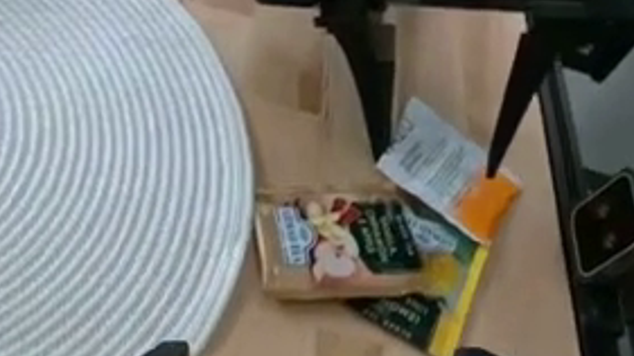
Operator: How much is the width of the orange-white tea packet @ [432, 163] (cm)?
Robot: 7 cm
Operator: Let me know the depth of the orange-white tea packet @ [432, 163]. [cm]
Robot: 38 cm
